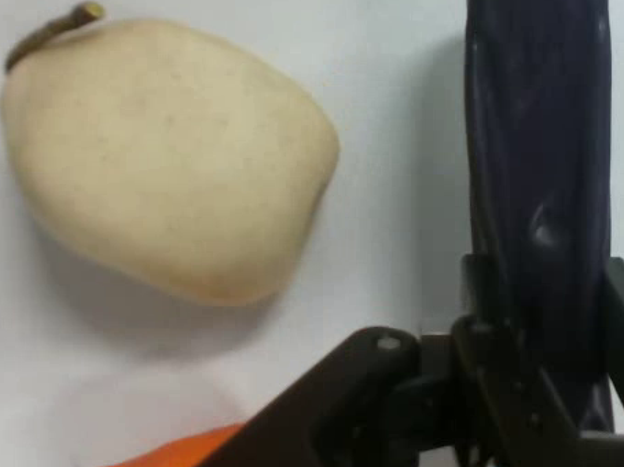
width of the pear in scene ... 6 cm.
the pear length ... 9 cm.
